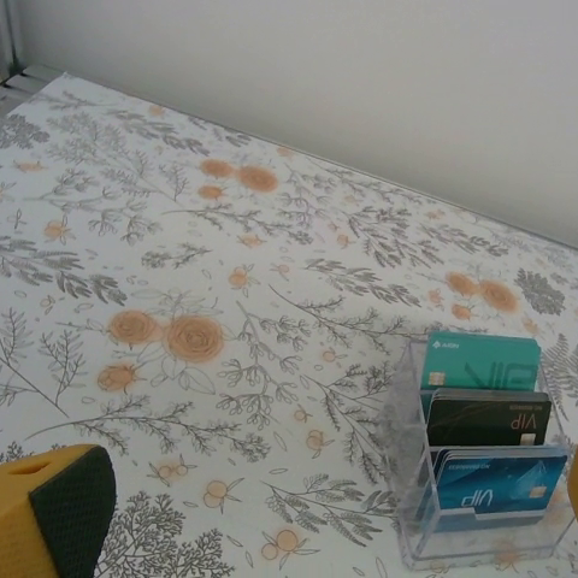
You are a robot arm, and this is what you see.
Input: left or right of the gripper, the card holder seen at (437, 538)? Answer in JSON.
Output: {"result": "right"}
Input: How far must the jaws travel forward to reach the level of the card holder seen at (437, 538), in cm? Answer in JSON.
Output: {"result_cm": 12.2}
